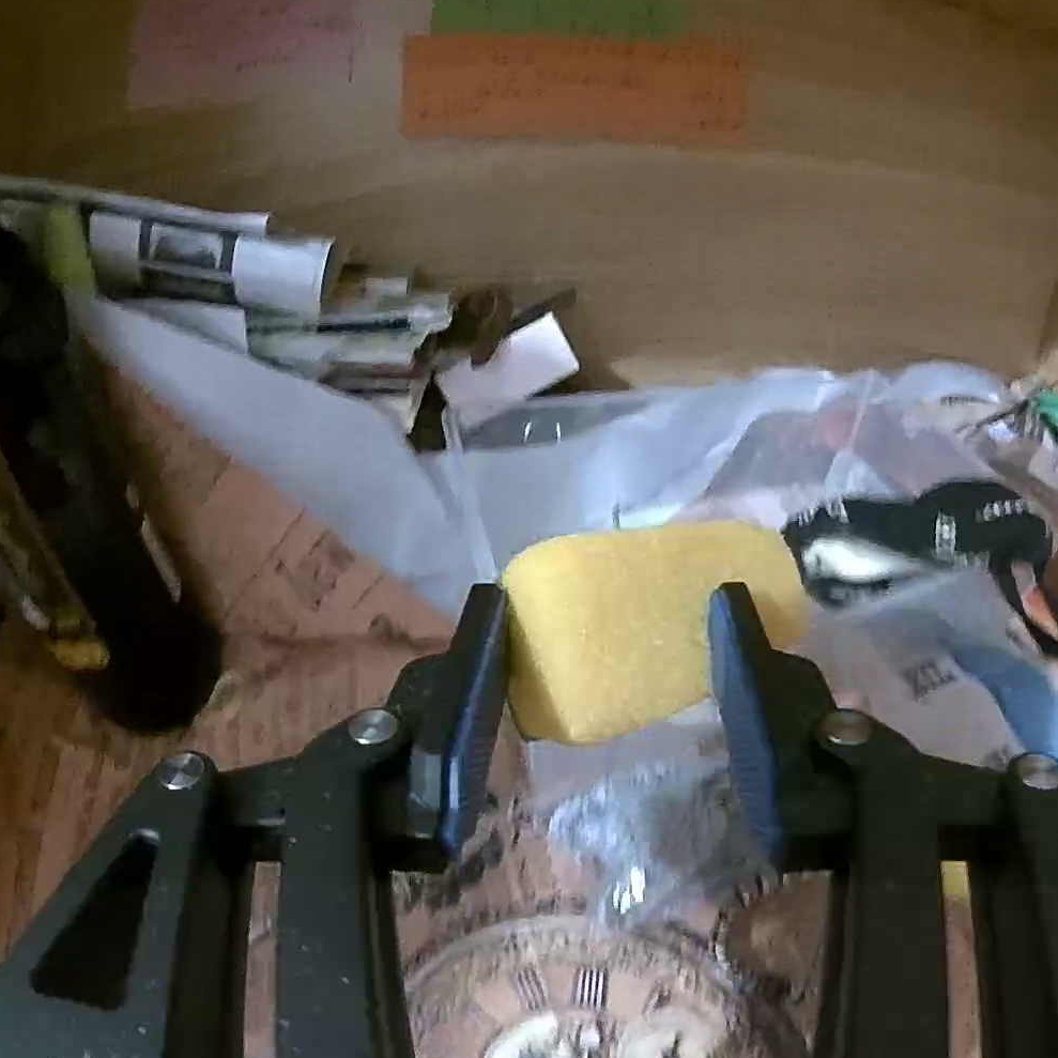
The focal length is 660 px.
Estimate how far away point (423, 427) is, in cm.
33.9
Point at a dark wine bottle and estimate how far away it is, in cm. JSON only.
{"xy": [56, 439], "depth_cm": 16.8}
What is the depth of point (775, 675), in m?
0.087
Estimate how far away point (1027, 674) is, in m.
0.268
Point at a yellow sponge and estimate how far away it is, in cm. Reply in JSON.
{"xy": [609, 613], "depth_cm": 10.9}
